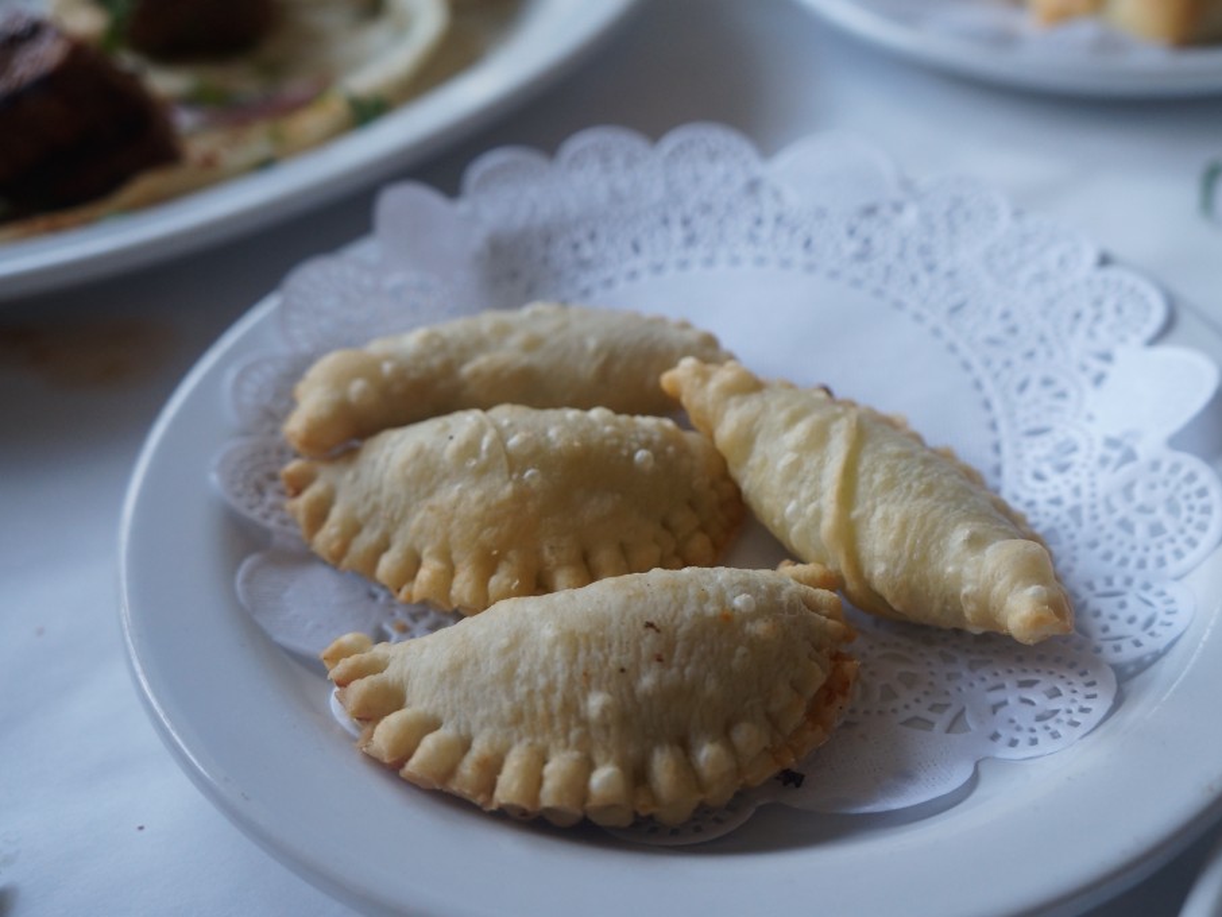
**Question:** Estimate the distance between the camera and the white doily near <843, 325>.
**Answer:** 34.2cm

**Question:** Taking pixel <188, 428> as the closer one, how much farther is pixel <534, 180>?
**Answer:** 5.6cm

**Question:** Estimate the distance that separates the crescent-shaped pastry near <608, 695> and the white doily near <843, 325>.
**Answer:** 10.5cm

